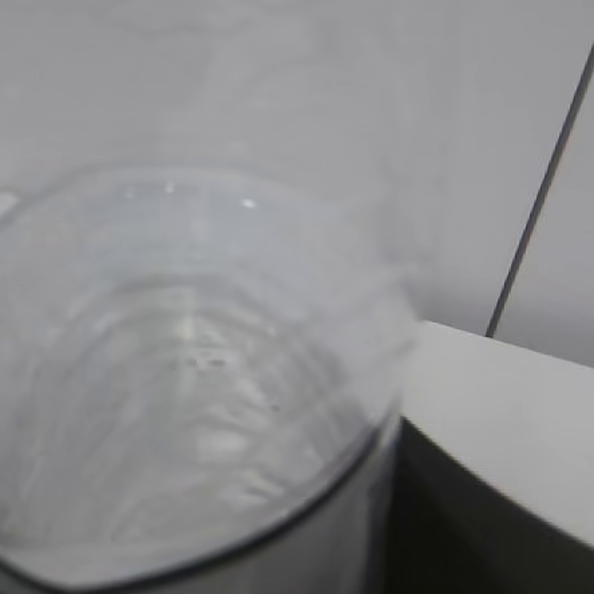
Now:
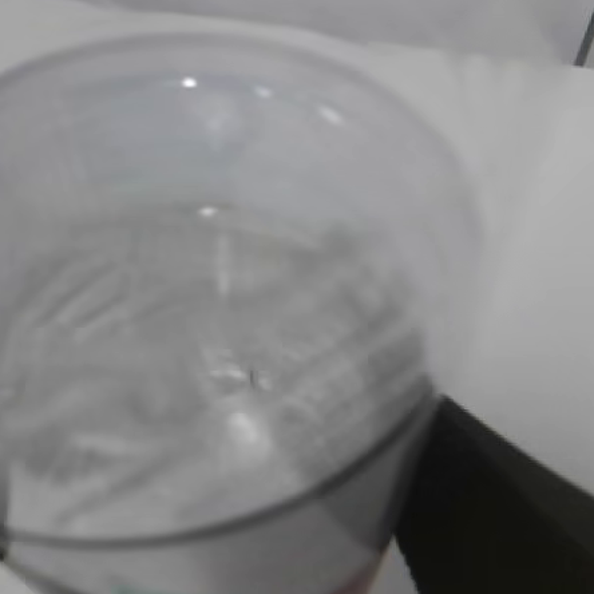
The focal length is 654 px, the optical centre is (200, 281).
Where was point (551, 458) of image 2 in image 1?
out of view
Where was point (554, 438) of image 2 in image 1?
out of view
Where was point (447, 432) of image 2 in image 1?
on the gripper
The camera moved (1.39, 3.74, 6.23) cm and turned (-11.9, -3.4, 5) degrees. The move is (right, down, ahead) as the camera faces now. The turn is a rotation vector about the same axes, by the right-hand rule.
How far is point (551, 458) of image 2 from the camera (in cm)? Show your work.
Match in image 1: out of view, so can't triangulate
Depth by eye ≈ 17.4 cm
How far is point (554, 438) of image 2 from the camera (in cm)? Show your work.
Match in image 1: out of view, so can't triangulate
Depth by eye ≈ 17.7 cm
